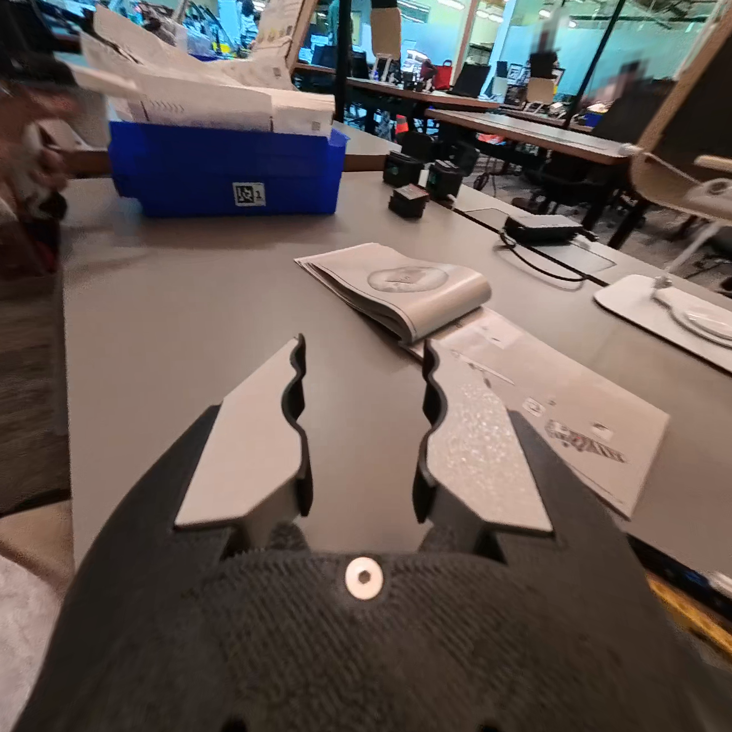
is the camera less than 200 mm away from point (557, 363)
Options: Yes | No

No

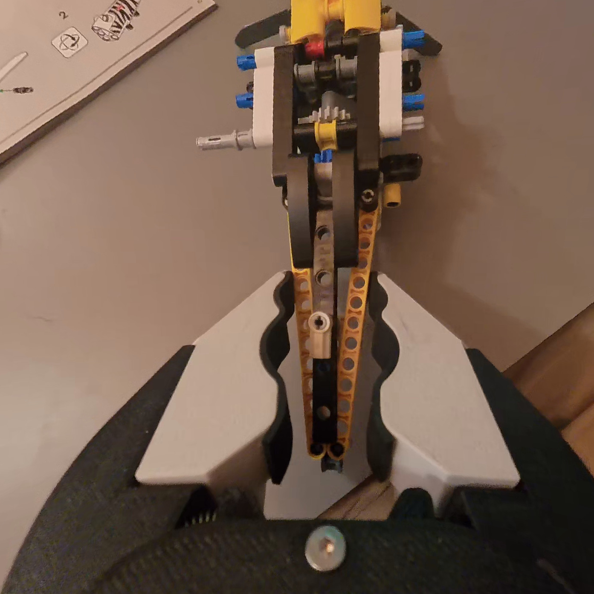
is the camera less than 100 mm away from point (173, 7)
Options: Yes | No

No

